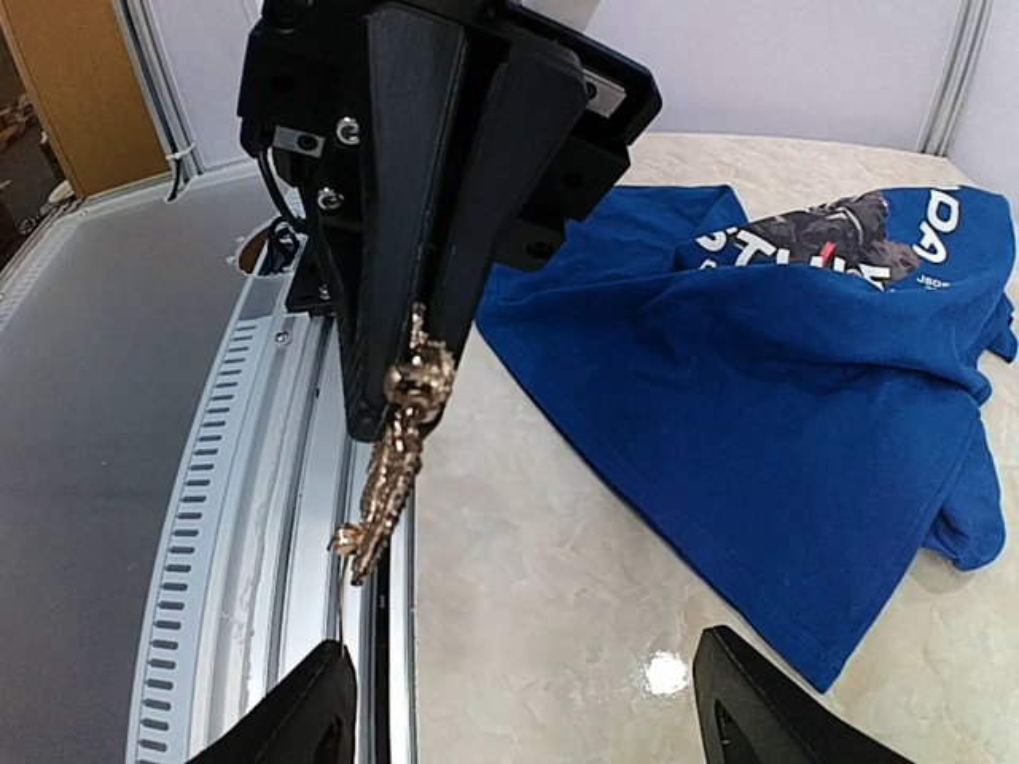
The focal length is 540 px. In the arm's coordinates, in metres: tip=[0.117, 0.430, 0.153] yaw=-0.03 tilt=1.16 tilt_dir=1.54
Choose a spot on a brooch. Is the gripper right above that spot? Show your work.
Brooch: pixel (390, 462)
Going straight down, the gripper lands at: (515, 728)
Error right in the picture ≈ -0.018 m
Error up in the picture ≈ 0.016 m
Picture right, in the arm's axes = (cos(yaw), sin(yaw)) = (cos(-0.03), sin(-0.03)) = (1.000, -0.030)
Picture up, in the arm's axes = (-sin(yaw), cos(yaw)) = (0.030, 1.000)
Move = error right × picture right + error up × picture up = -0.018 × (1.000, -0.030) + 0.016 × (0.030, 1.000) = (-0.018, 0.017) m
Target = tip + move = (0.117, 0.430) + (-0.018, 0.017) = (0.099, 0.447) m
Length of the move = √((-0.018)² + 0.017²) = 0.025 m
Lined up (within 0.02 m)? 0.025 ≥ 0.02, so no
